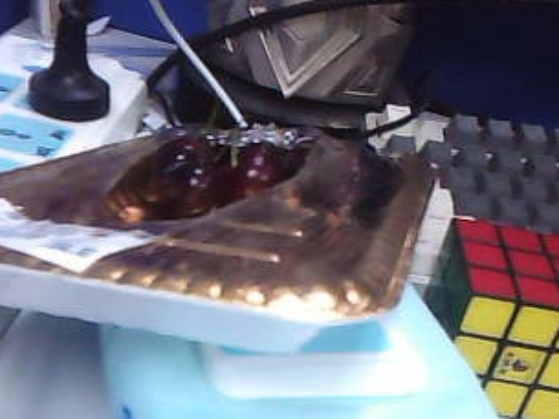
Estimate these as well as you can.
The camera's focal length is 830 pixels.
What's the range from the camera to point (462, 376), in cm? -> about 27.0 centimeters
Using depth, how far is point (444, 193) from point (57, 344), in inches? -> about 7.9 inches
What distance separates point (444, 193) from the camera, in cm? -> about 41.2 centimeters
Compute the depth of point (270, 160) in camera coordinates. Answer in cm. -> about 33.6 centimeters
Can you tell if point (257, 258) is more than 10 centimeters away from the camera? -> yes
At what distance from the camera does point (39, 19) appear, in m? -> about 0.564 meters
